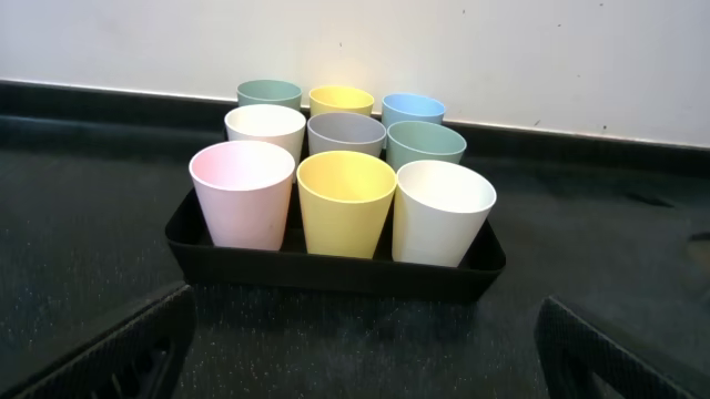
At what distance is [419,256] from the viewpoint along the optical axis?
276 millimetres

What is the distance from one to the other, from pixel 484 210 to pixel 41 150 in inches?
19.62

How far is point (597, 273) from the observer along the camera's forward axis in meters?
0.339

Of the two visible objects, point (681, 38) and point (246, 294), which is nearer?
point (246, 294)

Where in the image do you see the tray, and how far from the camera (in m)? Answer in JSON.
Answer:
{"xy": [334, 272], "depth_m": 0.269}

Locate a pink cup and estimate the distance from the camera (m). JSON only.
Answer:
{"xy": [242, 193], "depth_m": 0.241}

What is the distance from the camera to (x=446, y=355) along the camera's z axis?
25.1 centimetres

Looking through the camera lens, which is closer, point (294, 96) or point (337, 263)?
point (337, 263)

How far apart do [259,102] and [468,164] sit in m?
0.288

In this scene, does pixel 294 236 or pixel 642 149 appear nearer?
pixel 294 236

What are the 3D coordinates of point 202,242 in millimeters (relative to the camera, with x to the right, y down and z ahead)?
(-128, 37, 318)

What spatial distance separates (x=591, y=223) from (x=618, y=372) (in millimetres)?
422

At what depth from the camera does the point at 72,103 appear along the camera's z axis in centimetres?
47.7

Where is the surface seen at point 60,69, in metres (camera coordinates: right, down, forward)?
(-0.375, -0.172, 0.465)

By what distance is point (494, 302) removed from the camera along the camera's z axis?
0.297 m

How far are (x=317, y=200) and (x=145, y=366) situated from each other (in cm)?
16.8

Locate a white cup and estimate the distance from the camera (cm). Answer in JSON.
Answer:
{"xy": [443, 211], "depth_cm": 24.4}

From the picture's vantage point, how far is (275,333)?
9.93 inches

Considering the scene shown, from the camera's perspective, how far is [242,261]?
26.3 centimetres

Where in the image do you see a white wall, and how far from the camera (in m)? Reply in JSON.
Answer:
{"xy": [444, 45], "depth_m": 0.436}

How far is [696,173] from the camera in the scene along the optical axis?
52.3 cm

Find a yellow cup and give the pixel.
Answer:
(345,202)
